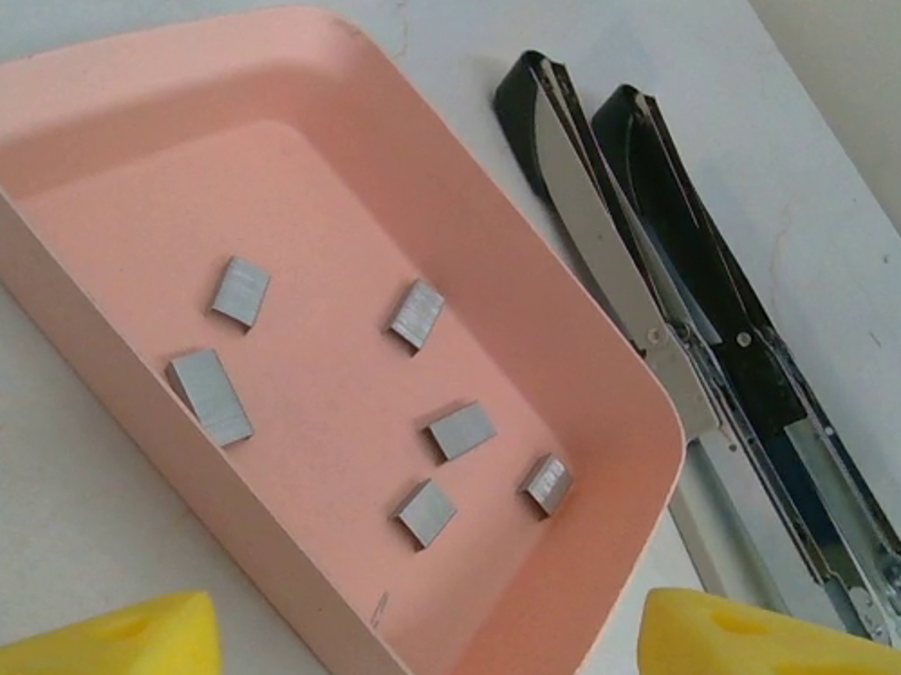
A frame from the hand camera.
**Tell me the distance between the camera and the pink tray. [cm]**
20.5

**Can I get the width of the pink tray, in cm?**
18.1

